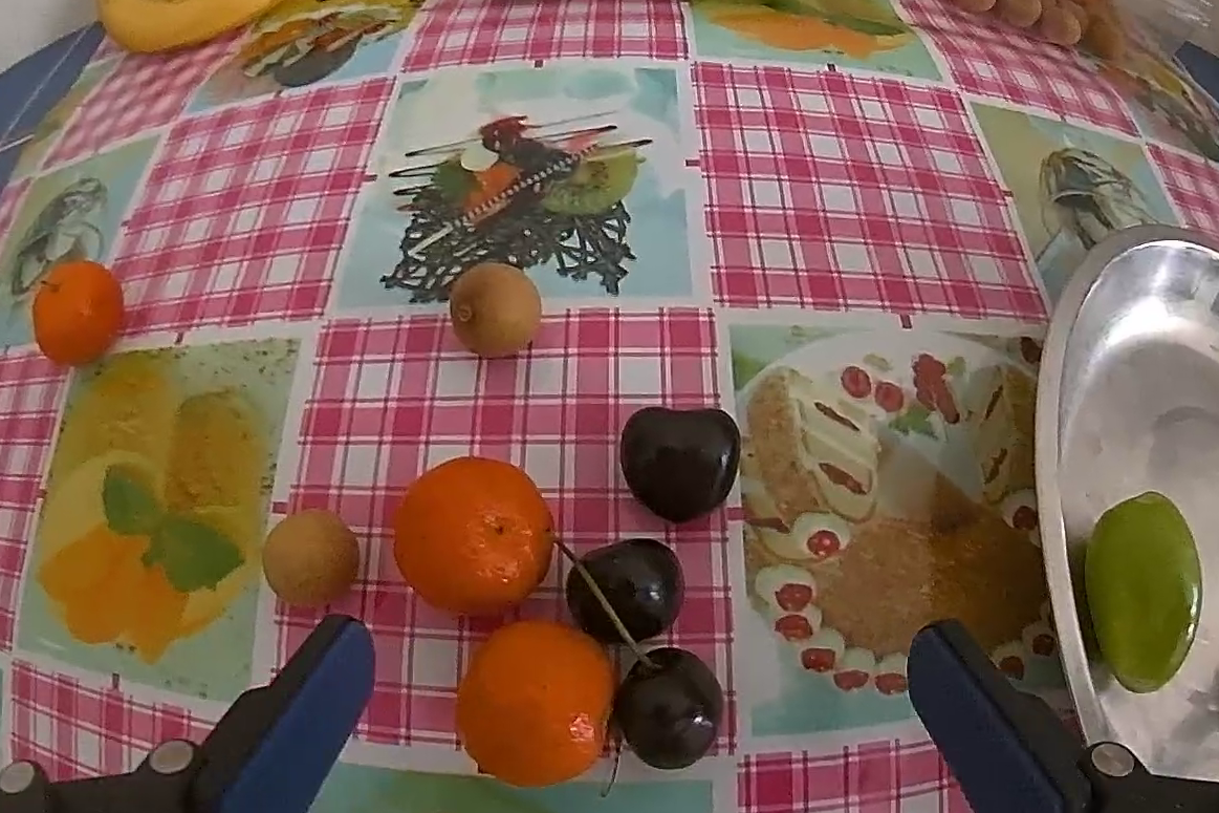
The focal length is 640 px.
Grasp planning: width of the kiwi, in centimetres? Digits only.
2.4
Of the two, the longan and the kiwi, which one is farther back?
kiwi
